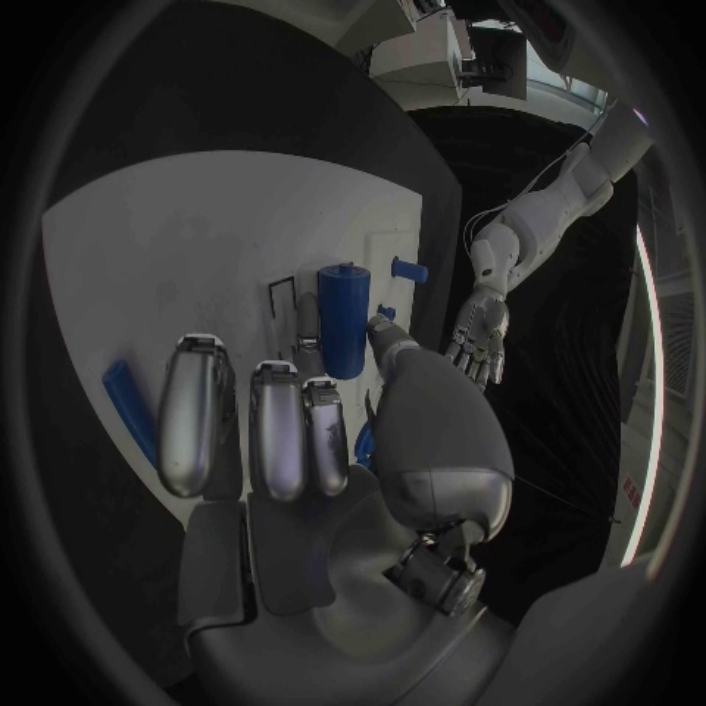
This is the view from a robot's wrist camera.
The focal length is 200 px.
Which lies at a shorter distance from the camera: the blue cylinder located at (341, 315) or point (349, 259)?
the blue cylinder located at (341, 315)
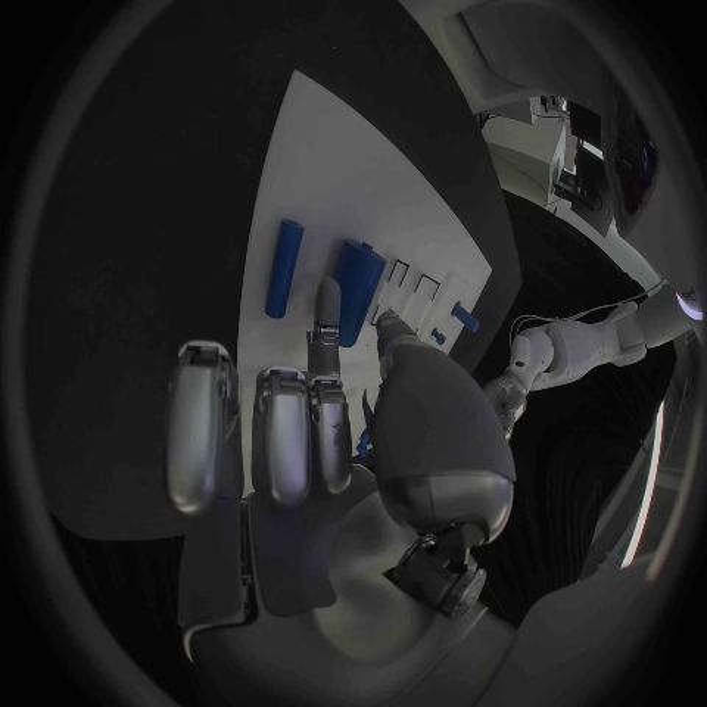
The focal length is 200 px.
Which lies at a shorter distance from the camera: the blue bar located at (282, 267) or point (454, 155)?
the blue bar located at (282, 267)
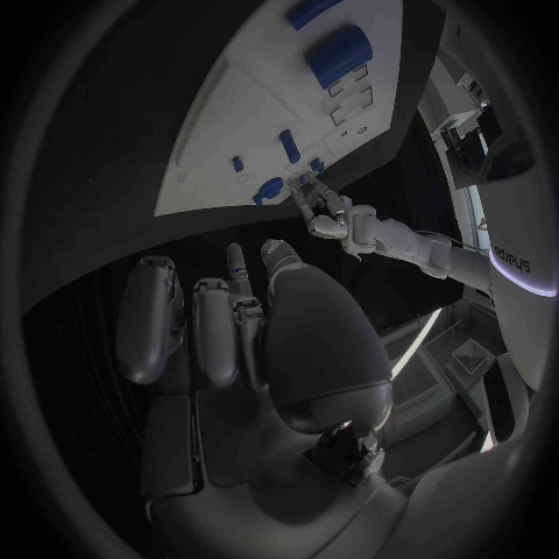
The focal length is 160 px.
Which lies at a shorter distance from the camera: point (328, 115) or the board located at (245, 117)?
the board located at (245, 117)
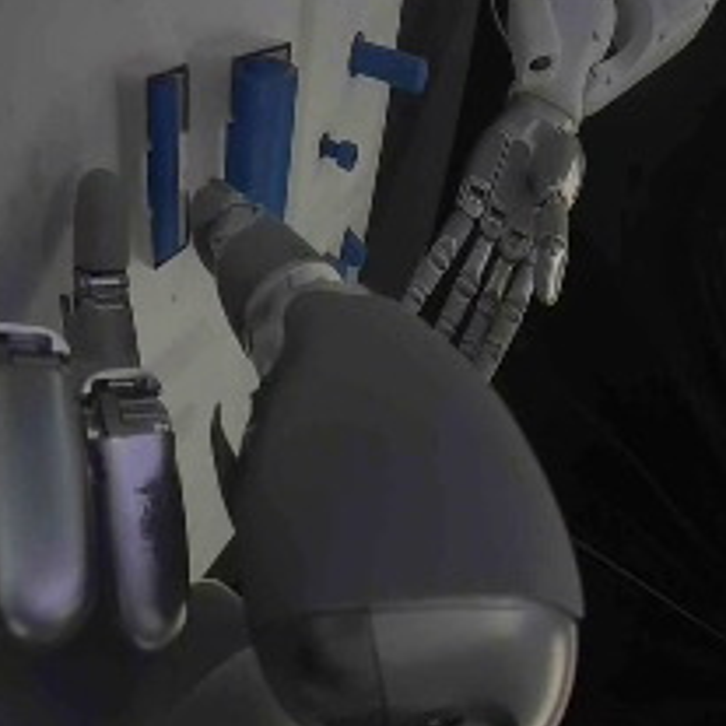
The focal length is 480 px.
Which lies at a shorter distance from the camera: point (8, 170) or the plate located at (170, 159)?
point (8, 170)
